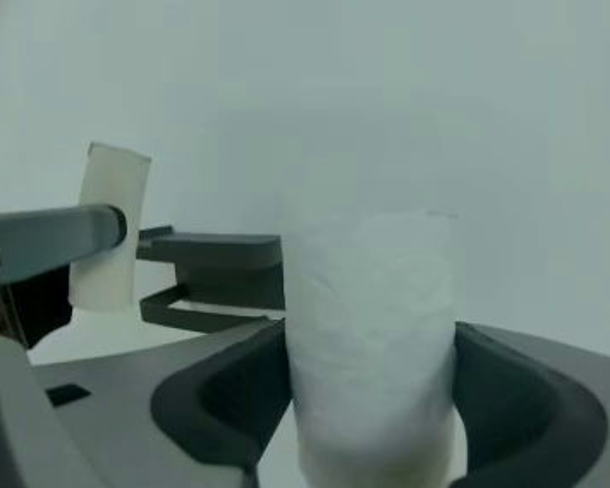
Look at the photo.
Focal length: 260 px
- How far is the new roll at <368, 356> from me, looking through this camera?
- around 3.0 inches
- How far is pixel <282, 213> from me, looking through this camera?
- around 11.5 inches
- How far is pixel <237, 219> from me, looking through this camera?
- around 12.1 inches
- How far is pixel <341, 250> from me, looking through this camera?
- around 2.9 inches
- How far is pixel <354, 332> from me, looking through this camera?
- around 3.0 inches
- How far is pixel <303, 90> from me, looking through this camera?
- around 10.2 inches
